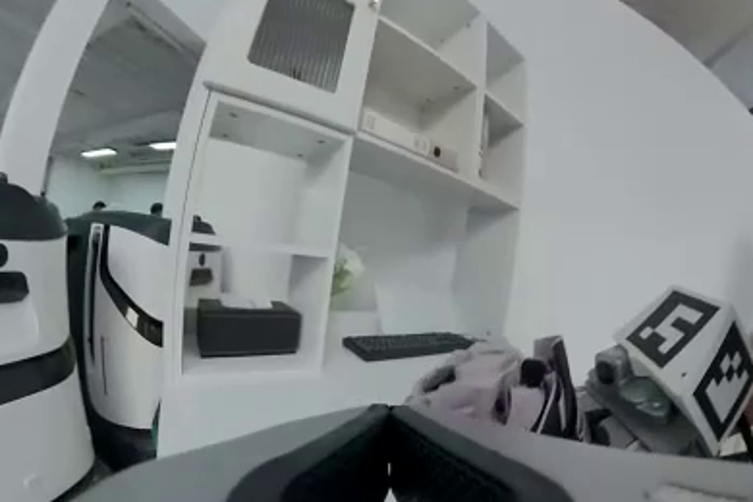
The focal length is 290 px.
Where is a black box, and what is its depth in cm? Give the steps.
Position in the image: (244, 327)
Edge pixels: (195, 329), (300, 329)
Size in the image = 300 - 195 = 105 px
Physical size ≈ 21.5 cm
Distance = focal length * physical size / size in the image = 290 * 21.5 / 105 = 59.4 cm
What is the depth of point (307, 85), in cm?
48.2
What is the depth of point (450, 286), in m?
1.18
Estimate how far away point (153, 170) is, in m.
3.95
